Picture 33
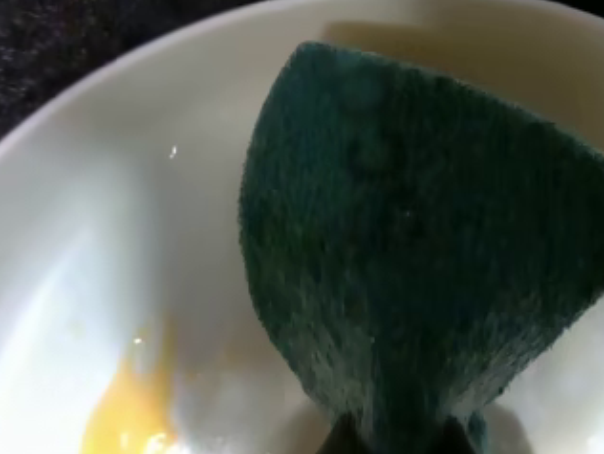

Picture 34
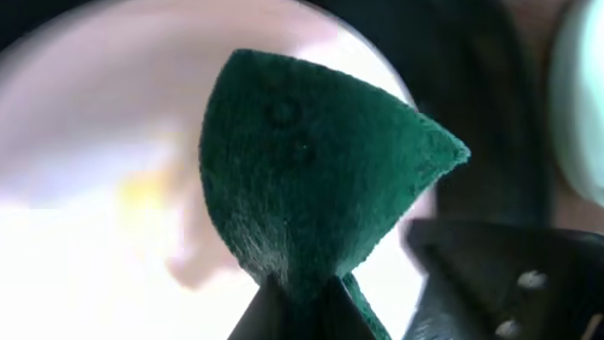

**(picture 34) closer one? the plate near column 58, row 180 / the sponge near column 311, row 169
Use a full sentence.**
Between the plate near column 58, row 180 and the sponge near column 311, row 169, the one more in the foreground is the sponge.

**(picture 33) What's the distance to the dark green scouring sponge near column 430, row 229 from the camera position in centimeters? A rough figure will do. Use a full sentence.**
The dark green scouring sponge near column 430, row 229 is at a depth of 8 centimeters.

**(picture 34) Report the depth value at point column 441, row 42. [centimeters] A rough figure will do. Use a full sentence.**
The camera is separated from point column 441, row 42 by 21 centimeters.

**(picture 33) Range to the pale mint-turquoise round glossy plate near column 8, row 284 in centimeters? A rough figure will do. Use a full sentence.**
As far as I can tell, the pale mint-turquoise round glossy plate near column 8, row 284 is 11 centimeters from the camera.

